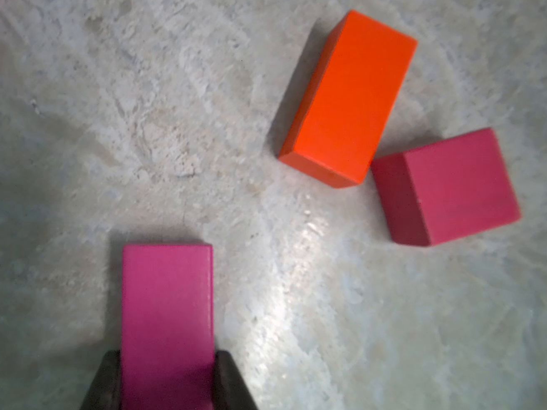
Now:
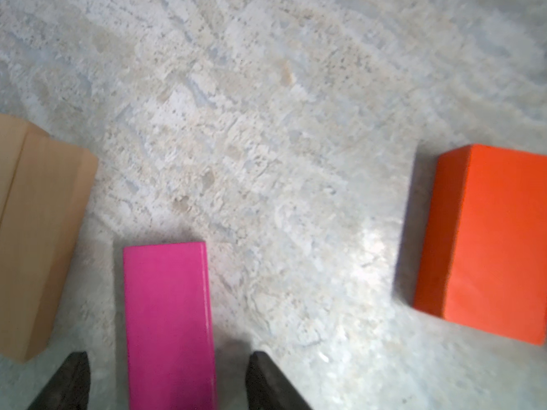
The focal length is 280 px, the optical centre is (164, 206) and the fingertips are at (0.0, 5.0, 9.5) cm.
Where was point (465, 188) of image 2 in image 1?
[334, 49]
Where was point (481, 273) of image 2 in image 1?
[331, 120]
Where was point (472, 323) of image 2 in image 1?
[314, 157]
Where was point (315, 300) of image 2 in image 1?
[197, 138]
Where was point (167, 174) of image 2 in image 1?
out of view
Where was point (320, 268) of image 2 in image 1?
[208, 110]
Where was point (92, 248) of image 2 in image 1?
out of view
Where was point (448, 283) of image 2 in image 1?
[303, 122]
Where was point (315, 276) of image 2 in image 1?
[202, 116]
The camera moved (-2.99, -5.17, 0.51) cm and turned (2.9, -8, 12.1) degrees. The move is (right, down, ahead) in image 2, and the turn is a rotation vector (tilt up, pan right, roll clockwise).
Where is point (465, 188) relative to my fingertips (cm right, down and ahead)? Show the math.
Same point in image 1: (334, 49)
Lens distortion: small
Corrected for the turn = (334, 49) rotated by (-2.9, 8, -12.1) degrees = (347, 16)
Disparity in y = 16 - 188 = -172 px
Pixels from centre = 16 - 206 = -190 px
Depth = (focal length * move down - pixels from centre * move ahead) / disparity = (280 * (-5.17) - (-190) * 0.51) / (-172) = (-1447.6 - (-96.9)) / (-172) = -1350.7 / (-172) = 7.9 cm
Right of the camera = (x - centre x) * depth / focal length = (465 - 164) * 7.9 / 280 = 8.5 cm
Down from the camera = (y - centre y) * depth / focal length = (188 - 206) * 7.9 / 280 = -0.5 cm
From the fingertips = (right, down, depth) - fingertips = (8.5, -0.5, 7.9) - (0.0, 5.0, 9.5) = (8.5, -5.5, -1.6) cm
Between the fingers? no
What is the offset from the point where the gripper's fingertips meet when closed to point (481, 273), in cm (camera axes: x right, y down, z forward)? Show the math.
Same point in image 1: (331, 120)
Lens distortion: small
Corrected for the turn = (331, 120) rotated by (-2.9, 8, -12.1) degrees = (362, 88)
Disparity in y = 88 - 273 = -185 px
Pixels from centre = 88 - 206 = -118 px
Depth = (focal length * move down - pixels from centre * move ahead) / disparity = (280 * (-5.17) - (-118) * 0.51) / (-185) = (-1447.6 - (-60.18)) / (-185) = -1387.42 / (-185) = 7.5 cm
Right of the camera = (x - centre x) * depth / focal length = (481 - 164) * 7.5 / 280 = 8.5 cm
Down from the camera = (y - centre y) * depth / focal length = (273 - 206) * 7.5 / 280 = 1.8 cm
From the fingertips = (right, down, depth) - fingertips = (8.5, 1.8, 7.5) - (0.0, 5.0, 9.5) = (8.5, -3.2, -2.0) cm
Between the fingers? no
